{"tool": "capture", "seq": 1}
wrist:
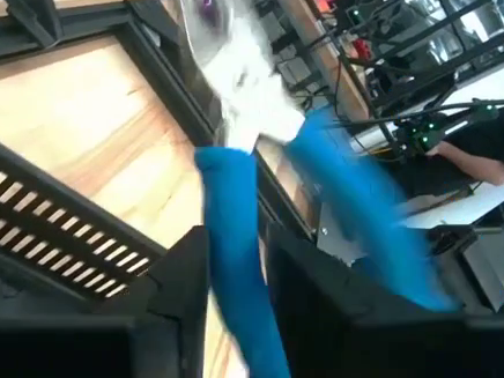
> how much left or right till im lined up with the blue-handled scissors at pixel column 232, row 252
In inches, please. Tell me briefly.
Should be 0.1 inches to the left.
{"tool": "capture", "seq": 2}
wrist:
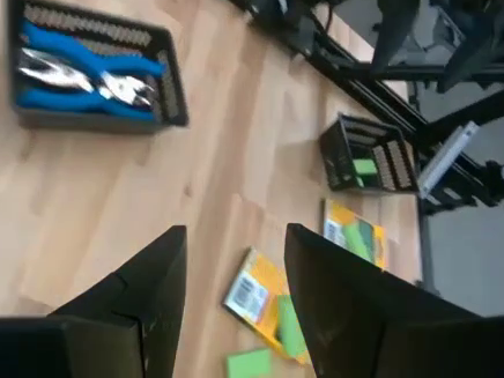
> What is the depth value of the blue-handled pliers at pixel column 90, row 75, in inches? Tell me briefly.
It's 13.3 inches away.
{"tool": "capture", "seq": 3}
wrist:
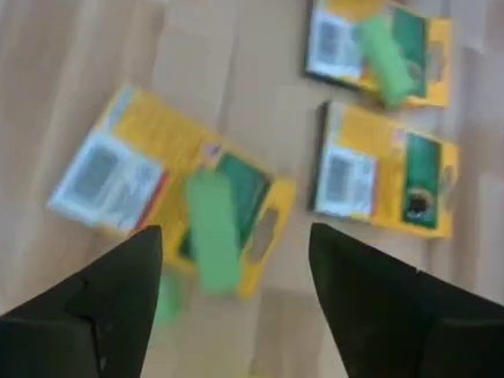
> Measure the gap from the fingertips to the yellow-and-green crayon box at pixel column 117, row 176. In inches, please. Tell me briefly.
Looks like 3.7 inches.
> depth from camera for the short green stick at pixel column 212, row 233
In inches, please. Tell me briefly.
Around 7.5 inches.
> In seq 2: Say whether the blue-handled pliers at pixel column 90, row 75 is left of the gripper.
yes
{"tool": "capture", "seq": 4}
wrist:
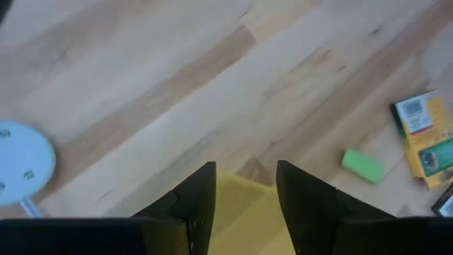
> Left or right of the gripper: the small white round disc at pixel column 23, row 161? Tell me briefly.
Left, I think.
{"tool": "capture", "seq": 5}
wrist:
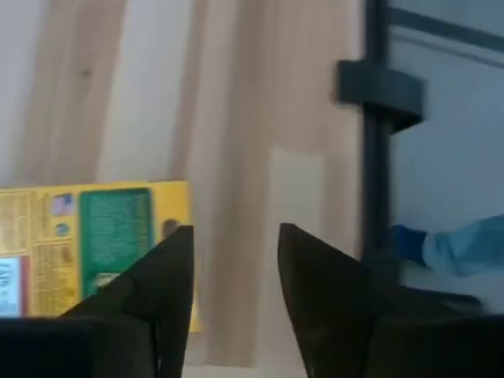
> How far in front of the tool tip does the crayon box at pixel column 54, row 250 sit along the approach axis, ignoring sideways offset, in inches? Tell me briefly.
Still 1.9 inches.
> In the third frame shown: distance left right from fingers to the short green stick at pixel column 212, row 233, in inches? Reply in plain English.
Roughly 0.3 inches to the left for the short green stick at pixel column 212, row 233.
